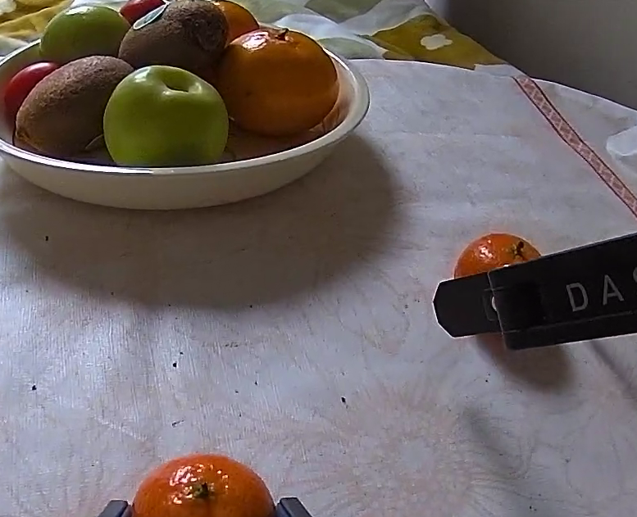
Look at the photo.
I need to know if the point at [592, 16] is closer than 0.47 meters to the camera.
No.
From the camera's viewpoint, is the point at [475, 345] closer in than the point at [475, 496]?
No.
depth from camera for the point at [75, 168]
That's 0.218 meters.
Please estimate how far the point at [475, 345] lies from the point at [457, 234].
Roughly 0.068 meters in a straight line.
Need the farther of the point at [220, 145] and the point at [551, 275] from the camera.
It would be the point at [220, 145].
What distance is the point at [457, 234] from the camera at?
Its depth is about 0.279 meters.
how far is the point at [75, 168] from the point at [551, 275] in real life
Roughly 0.171 meters.
